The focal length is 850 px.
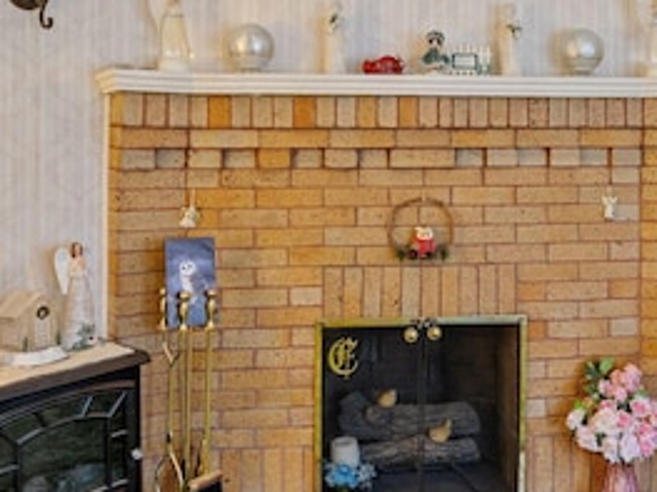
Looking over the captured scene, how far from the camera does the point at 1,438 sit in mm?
2424

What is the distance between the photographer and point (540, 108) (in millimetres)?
2883

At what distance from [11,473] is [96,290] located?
68 cm

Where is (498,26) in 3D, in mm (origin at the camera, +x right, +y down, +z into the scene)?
(618, -798, 2998)

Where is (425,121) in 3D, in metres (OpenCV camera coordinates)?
(0.34, -0.43, 2.87)

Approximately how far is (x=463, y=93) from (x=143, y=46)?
1111 millimetres

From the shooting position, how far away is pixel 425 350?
10.2 feet

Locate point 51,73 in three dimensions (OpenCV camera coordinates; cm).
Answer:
(-86, -55, 280)

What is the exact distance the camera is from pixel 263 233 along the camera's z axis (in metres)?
3.00

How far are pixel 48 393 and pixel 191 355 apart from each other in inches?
24.0

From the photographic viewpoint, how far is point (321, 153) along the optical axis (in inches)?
117

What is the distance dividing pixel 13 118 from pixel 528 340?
186cm

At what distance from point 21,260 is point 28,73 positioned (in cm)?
58

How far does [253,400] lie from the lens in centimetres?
306

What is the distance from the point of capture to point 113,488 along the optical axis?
267 centimetres

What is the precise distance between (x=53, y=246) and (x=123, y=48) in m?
0.69

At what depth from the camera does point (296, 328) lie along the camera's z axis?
119 inches

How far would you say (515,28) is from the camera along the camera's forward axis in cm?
292
